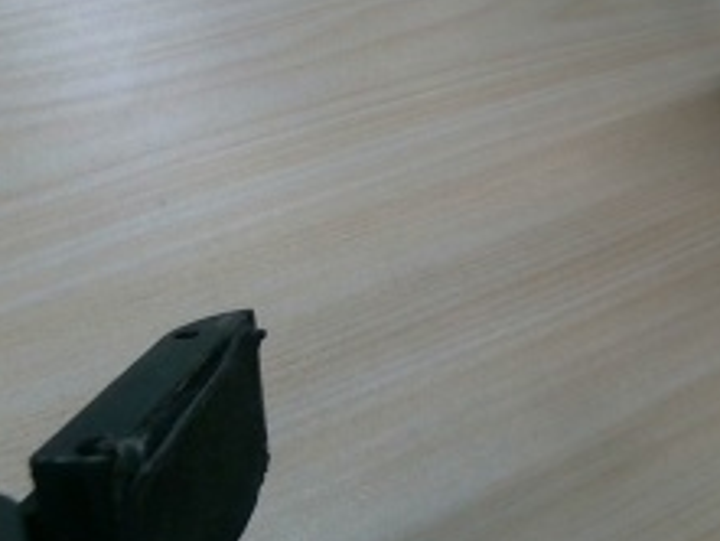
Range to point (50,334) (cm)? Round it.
16 centimeters.
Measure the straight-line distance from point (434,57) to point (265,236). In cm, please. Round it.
9 centimeters.
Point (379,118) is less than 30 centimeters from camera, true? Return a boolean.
True
